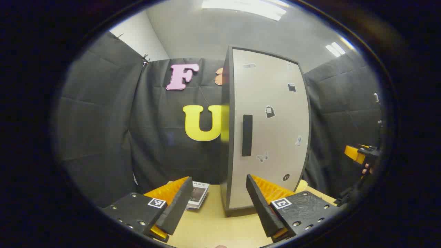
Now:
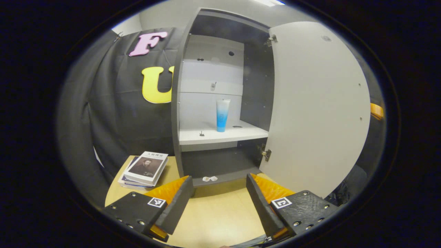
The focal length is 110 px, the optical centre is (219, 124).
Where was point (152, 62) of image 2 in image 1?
[191, 100]
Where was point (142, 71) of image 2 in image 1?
[183, 109]
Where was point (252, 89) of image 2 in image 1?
hidden
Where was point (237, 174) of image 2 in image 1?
hidden
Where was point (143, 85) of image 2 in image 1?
[185, 123]
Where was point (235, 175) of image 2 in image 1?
hidden
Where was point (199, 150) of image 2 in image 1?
hidden
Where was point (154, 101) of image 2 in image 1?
[197, 139]
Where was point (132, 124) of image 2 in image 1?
[175, 156]
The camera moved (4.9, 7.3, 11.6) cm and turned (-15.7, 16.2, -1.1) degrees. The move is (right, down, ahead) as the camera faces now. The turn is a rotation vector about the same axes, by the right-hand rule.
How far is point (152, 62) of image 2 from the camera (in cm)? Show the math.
Same point in image 1: (191, 100)
Lens distortion: too large to triangulate
Depth ~ 62.2 cm
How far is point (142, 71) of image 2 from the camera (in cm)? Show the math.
Same point in image 1: (183, 109)
Lens distortion: too large to triangulate
Depth ~ 60.5 cm
